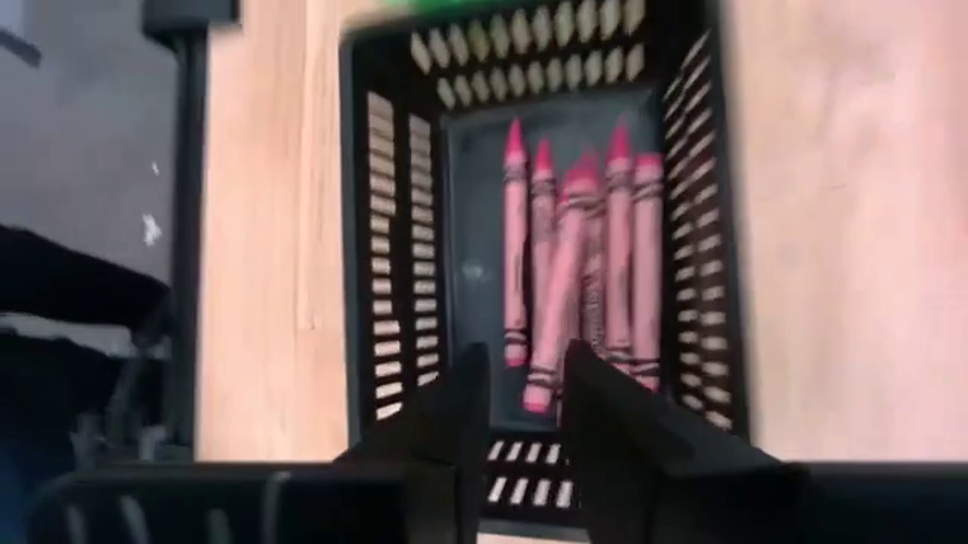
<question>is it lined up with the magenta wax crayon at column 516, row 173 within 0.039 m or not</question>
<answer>yes</answer>
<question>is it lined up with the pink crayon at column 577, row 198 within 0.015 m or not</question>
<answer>no</answer>
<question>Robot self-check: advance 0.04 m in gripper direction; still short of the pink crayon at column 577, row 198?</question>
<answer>yes</answer>
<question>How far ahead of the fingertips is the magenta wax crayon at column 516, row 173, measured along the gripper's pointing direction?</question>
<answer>Projected onto the approach axis, the distance from the fingertips to the magenta wax crayon at column 516, row 173 comes to 0.089 m.</answer>
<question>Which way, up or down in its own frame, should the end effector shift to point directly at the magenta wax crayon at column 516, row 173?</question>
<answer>To aim directly at the magenta wax crayon at column 516, row 173, the end effector must shift, in its own frame, up.</answer>
